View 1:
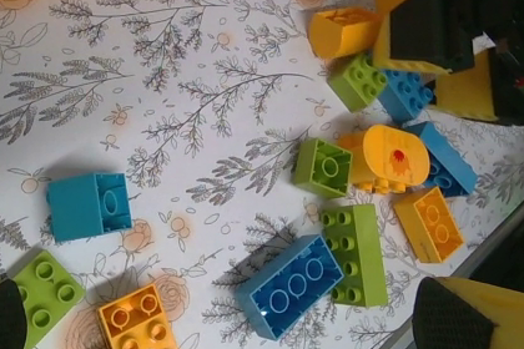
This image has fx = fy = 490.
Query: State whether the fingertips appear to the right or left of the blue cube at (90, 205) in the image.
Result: right
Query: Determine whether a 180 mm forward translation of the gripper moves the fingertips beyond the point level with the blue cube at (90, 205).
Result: Yes.
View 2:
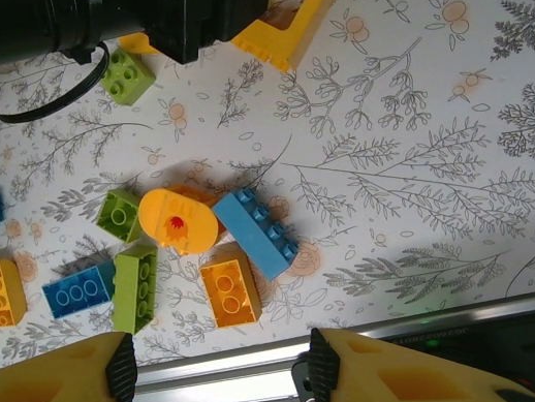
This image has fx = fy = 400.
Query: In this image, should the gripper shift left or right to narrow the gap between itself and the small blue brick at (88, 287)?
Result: left
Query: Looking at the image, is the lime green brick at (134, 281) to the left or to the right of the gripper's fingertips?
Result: left
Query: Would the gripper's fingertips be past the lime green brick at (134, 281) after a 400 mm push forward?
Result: Yes.
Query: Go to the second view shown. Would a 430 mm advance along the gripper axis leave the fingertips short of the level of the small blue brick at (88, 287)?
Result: No.
